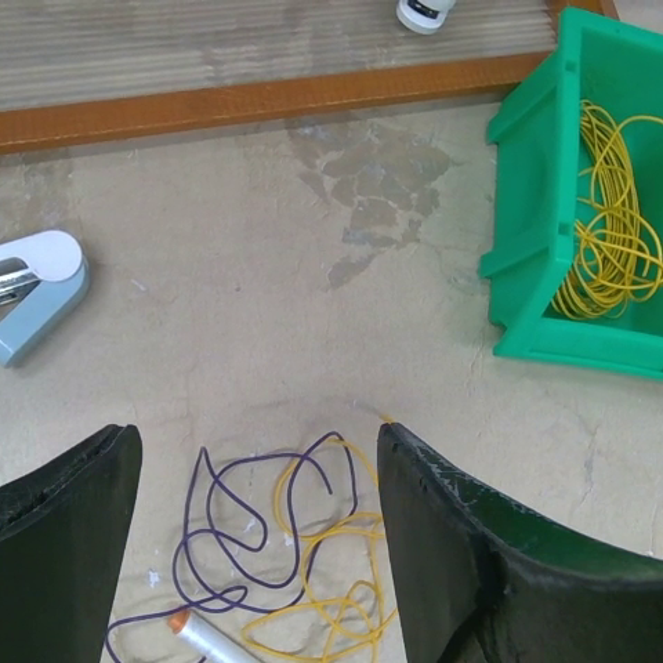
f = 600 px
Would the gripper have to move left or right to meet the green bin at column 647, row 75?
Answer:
Right, I think.
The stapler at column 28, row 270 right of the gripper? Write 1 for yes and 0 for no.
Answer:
0
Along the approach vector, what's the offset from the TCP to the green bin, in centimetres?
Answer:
Still 25.7 cm.
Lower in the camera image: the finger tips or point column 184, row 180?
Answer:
In the camera image, the finger tips appear lower than point column 184, row 180.
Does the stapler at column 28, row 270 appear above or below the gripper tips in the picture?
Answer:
The stapler at column 28, row 270 appears above the gripper tips in the picture.
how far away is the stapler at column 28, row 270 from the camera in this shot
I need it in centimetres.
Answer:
The depth is 28.9 cm.
